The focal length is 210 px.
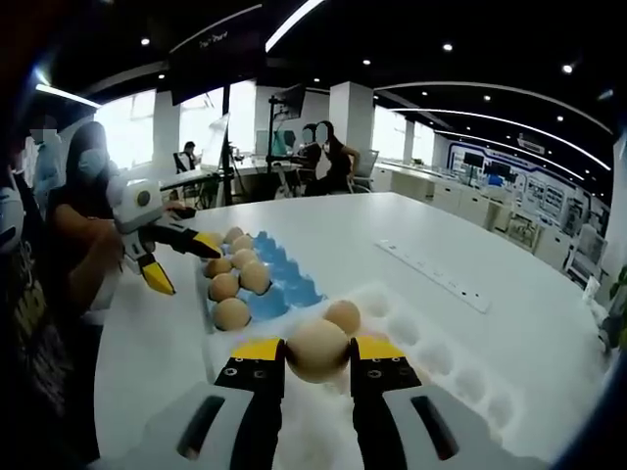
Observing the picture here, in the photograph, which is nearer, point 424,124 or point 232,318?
point 232,318

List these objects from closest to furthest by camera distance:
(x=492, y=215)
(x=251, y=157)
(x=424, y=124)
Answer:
1. (x=492, y=215)
2. (x=251, y=157)
3. (x=424, y=124)

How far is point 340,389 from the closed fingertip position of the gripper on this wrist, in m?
0.074

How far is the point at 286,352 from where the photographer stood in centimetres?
10.6

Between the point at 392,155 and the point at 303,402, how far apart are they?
6453mm

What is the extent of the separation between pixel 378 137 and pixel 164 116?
5476 millimetres

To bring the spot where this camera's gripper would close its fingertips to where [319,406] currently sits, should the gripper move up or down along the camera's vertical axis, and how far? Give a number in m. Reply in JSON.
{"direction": "down", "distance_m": 0.079}

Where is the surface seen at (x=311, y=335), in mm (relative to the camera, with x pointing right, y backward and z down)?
(-4, -109, 53)

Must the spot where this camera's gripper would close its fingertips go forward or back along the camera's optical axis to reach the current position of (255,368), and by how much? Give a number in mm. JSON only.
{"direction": "back", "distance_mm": 59}

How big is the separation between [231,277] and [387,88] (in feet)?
17.154

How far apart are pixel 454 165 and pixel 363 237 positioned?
23.691 ft

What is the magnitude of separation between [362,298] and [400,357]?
0.180m

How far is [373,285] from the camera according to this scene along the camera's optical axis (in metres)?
0.283

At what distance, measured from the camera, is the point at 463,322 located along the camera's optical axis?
0.246 metres

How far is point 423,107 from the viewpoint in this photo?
4.281m

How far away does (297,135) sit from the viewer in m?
4.407

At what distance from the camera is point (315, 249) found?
0.441 meters

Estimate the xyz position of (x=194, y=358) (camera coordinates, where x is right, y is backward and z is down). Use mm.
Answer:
(-140, -177, 133)

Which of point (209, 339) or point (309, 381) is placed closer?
point (309, 381)

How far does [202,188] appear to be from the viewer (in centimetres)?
200.4

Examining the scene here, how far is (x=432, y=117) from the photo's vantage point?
488.3 cm

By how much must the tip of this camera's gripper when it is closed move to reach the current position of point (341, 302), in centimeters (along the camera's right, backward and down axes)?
(1.5, -8.9, 0.9)

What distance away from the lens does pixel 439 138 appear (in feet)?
18.163

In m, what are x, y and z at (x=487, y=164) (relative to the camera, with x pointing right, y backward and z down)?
(4.588, -3.865, -2.102)

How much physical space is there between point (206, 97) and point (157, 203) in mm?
4805

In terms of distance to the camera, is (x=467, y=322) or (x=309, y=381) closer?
(x=309, y=381)

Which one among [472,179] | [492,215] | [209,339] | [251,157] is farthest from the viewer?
[472,179]
